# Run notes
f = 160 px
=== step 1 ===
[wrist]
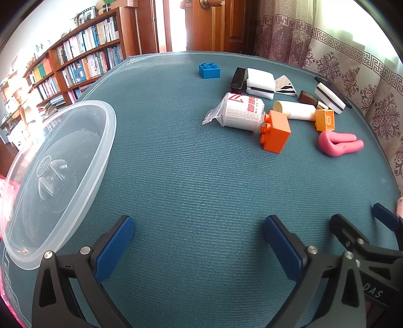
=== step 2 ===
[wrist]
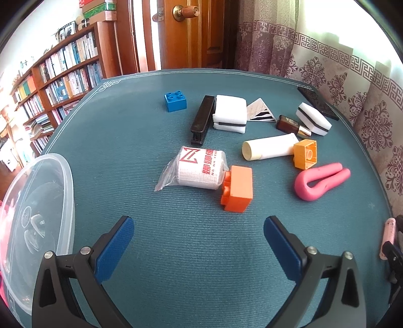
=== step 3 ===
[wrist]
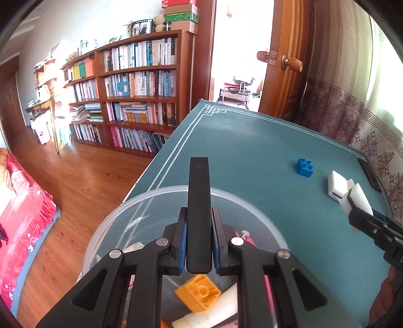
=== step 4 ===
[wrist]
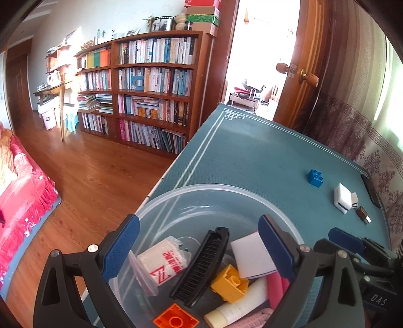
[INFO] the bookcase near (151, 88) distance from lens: 107.3 centimeters
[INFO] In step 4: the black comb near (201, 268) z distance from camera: 13.4 centimeters
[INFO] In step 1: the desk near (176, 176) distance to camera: 13.0 centimeters
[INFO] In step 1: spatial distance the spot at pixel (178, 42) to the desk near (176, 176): 195.0 centimeters
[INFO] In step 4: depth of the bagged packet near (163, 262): 12.0 centimeters
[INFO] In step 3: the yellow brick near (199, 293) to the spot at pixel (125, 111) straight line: 142.5 centimeters
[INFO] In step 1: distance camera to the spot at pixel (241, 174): 13.2 centimeters
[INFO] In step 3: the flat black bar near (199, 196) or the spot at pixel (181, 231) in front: the spot at pixel (181, 231)
